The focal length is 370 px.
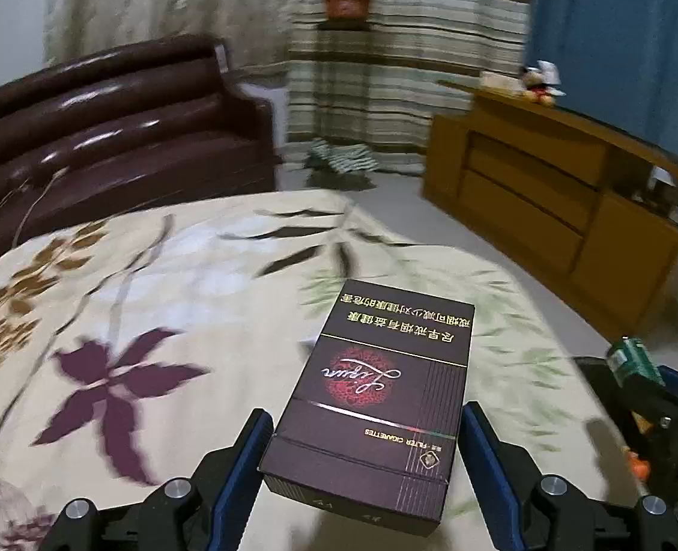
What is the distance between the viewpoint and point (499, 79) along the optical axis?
4.523 feet

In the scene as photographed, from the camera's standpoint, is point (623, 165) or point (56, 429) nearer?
point (56, 429)

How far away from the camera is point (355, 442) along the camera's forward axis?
0.098 metres

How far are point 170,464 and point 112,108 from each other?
212.0cm

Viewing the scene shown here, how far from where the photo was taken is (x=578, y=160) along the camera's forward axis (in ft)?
3.370

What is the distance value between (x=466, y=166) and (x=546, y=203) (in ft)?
1.546

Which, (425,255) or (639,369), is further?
(425,255)

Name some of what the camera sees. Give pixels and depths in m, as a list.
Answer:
- dark purple cigarette box (383, 395): 0.110 m
- flowered bedspread (130, 352): 0.224 m

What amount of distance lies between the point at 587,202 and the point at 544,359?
114.0 cm

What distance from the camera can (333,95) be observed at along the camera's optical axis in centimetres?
195.3

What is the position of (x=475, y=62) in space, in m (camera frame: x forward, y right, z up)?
(1.764, 0.744, 1.252)

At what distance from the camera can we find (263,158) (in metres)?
1.792

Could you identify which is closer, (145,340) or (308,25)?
(145,340)

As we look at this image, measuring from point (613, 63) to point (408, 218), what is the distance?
1.323m

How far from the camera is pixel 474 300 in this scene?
0.283 meters

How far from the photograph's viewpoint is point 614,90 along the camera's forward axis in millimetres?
1183

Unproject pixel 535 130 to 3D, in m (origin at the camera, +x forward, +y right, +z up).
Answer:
(1.161, 0.715, 0.568)

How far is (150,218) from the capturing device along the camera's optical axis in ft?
1.446
